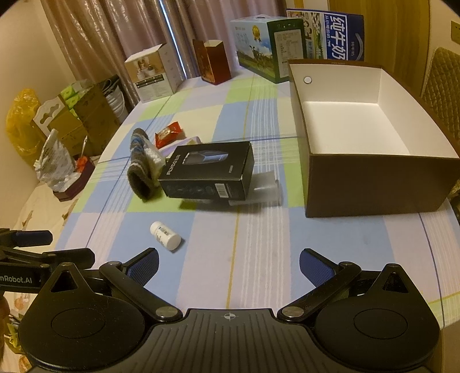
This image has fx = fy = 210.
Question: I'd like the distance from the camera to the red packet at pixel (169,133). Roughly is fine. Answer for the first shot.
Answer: 46 cm.

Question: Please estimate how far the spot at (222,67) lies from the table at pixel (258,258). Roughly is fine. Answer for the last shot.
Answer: 60 cm.

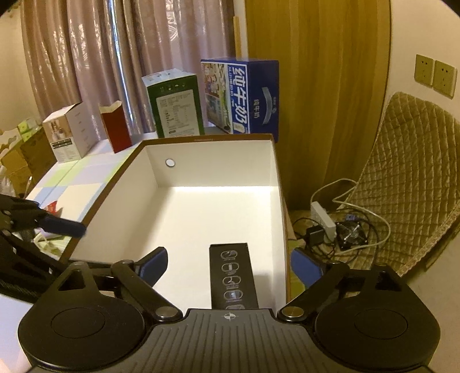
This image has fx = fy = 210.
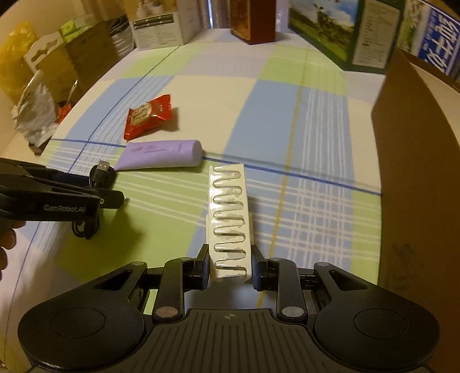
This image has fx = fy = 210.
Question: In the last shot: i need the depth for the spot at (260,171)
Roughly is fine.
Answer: 21 cm.

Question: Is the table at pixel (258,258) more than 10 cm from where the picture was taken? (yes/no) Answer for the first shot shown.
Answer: Yes.

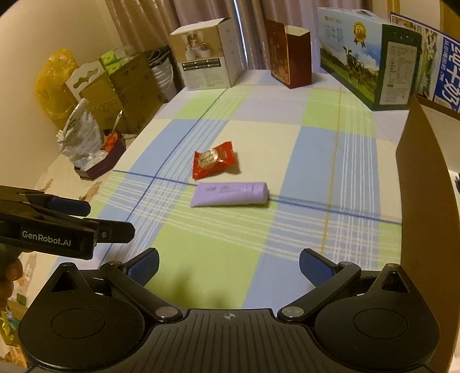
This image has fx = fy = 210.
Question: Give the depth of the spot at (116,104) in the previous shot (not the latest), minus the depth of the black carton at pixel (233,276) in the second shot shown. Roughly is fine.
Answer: 10 cm.

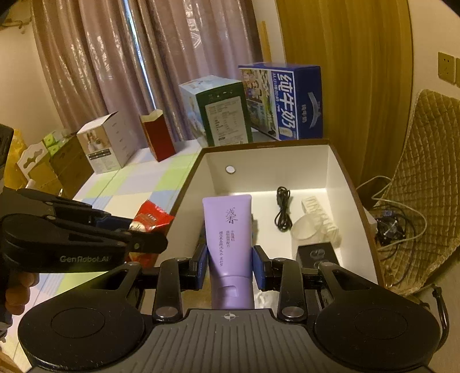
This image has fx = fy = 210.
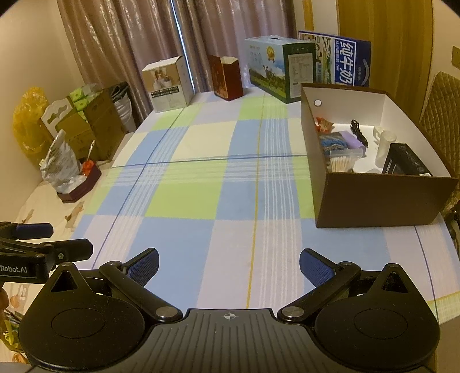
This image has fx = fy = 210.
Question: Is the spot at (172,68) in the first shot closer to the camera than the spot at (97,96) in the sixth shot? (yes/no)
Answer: Yes.

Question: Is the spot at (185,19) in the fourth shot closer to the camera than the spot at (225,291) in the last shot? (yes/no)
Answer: No.

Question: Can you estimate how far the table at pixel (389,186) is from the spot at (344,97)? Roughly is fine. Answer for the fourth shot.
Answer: 26 cm.

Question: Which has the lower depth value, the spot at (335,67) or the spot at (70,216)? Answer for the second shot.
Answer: The spot at (70,216).

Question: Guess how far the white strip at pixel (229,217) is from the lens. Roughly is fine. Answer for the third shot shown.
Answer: 13 cm.

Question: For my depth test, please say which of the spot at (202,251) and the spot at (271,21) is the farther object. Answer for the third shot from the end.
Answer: The spot at (271,21).

